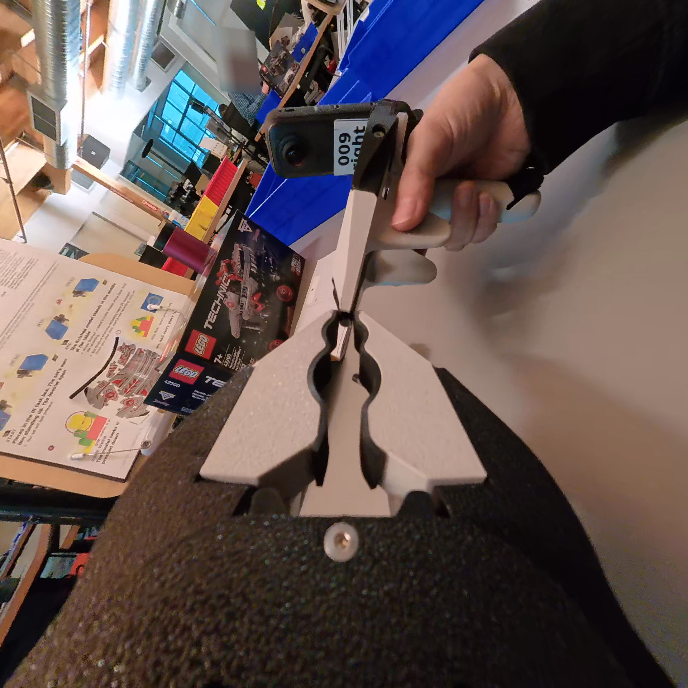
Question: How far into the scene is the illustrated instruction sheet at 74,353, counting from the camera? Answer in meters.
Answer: 0.422 meters or so.

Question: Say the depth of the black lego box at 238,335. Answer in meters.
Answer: About 0.398 meters from the camera.

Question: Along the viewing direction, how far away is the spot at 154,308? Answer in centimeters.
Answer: That's 46.8 centimeters.

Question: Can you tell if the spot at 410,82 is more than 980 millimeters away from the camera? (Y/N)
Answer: N.

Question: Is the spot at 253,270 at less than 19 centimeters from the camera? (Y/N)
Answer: N.

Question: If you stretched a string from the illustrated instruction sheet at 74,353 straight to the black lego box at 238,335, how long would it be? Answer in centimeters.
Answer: Somewhere around 25.1 centimeters.

